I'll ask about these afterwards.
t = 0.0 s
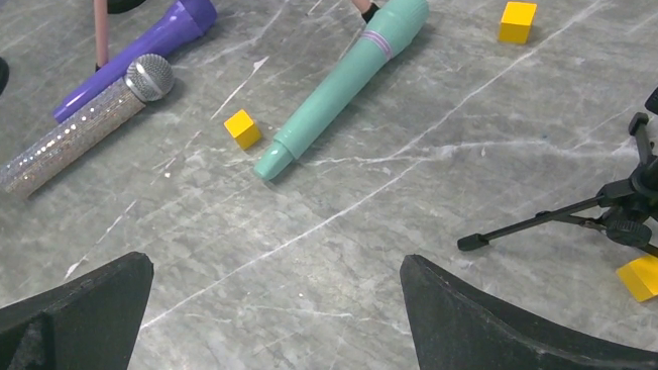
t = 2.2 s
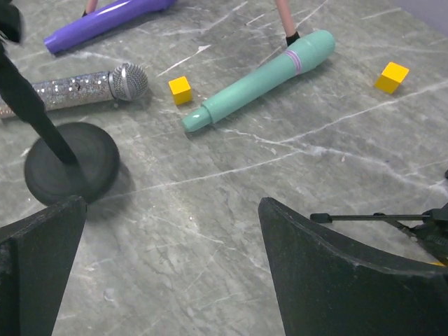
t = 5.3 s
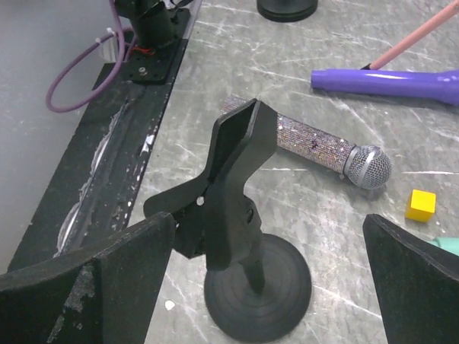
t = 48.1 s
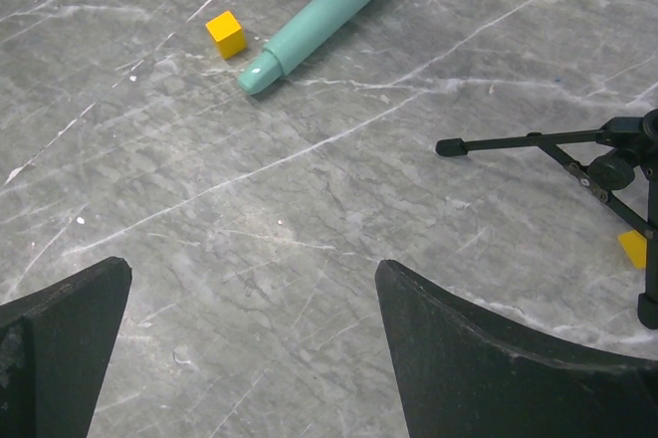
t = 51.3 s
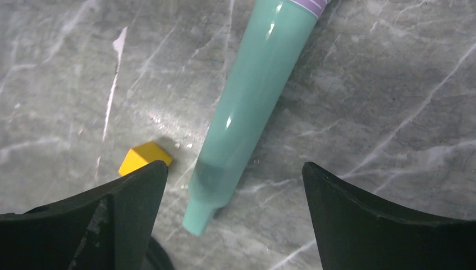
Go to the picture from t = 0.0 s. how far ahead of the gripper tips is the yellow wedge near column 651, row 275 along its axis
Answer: 2.8 in
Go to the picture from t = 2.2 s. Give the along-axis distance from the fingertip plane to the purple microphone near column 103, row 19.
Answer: 16.1 in
